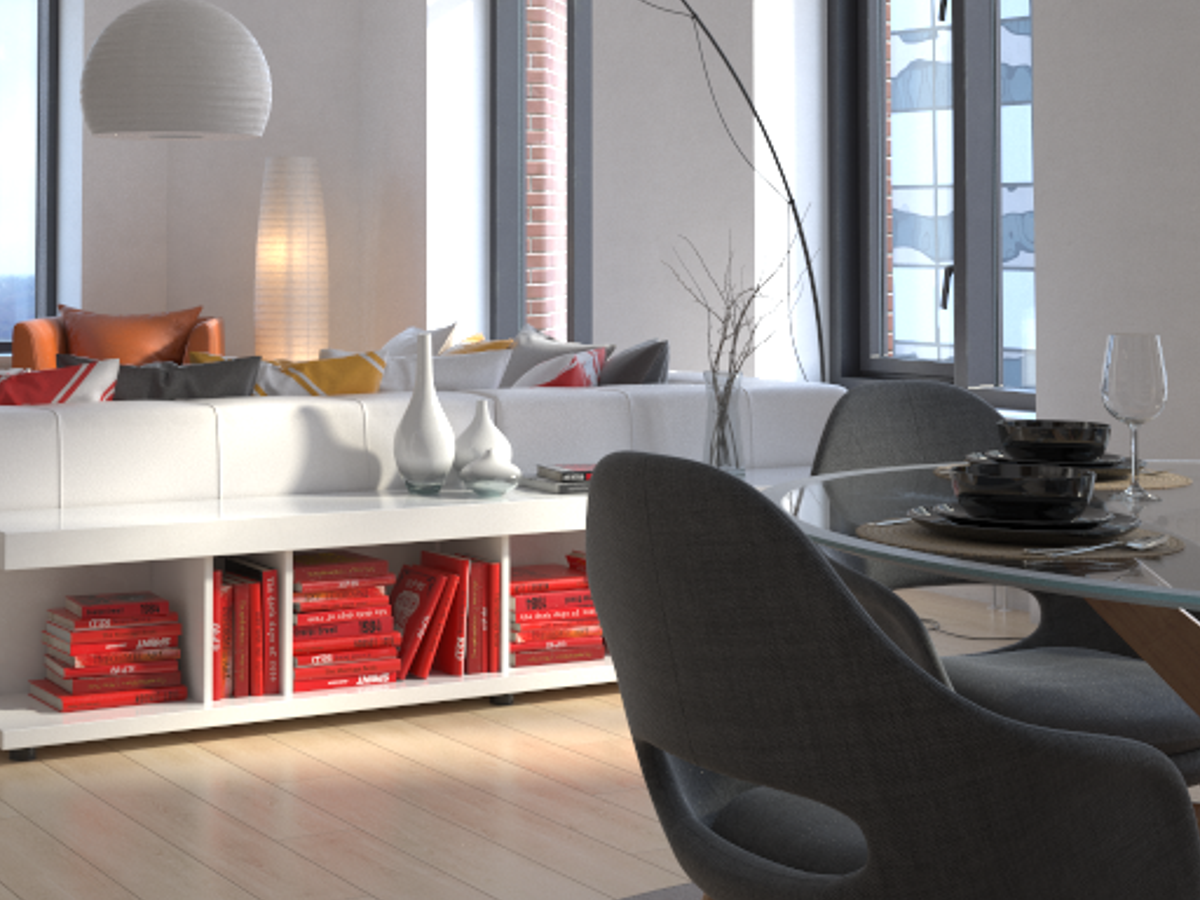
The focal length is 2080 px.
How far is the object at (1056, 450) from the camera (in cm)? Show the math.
Edges: (997, 435), (1127, 460)
True size ≈ 19.6 cm
Apparent size = √((1127 − 997)² + (460 − 435)²) = 132 px
Distance from the camera = focal length × true size / apparent size = 2080 × 19.6 / 132 = 308.8 cm
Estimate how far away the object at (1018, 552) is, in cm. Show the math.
Edges: (859, 535), (1178, 550)
True size ≈ 36.9 cm
Apparent size = √((1178 − 859)² + (550 − 535)²) = 319 px
Distance from the camera = focal length × true size / apparent size = 2080 × 36.9 / 319 = 240.6 cm
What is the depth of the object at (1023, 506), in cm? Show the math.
Edges: (918, 505), (1135, 526)
True size ≈ 25.2 cm
Apparent size = √((1135 − 918)² + (526 − 505)²) = 218 px
Distance from the camera = focal length × true size / apparent size = 2080 × 25.2 / 218 = 240.4 cm
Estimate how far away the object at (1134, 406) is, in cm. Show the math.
Edges: (1133, 333), (1133, 501)
True size ≈ 22.5 cm
Apparent size = 501 − 333 = 168 px
Distance from the camera = focal length × true size / apparent size = 2080 × 22.5 / 168 = 278.6 cm
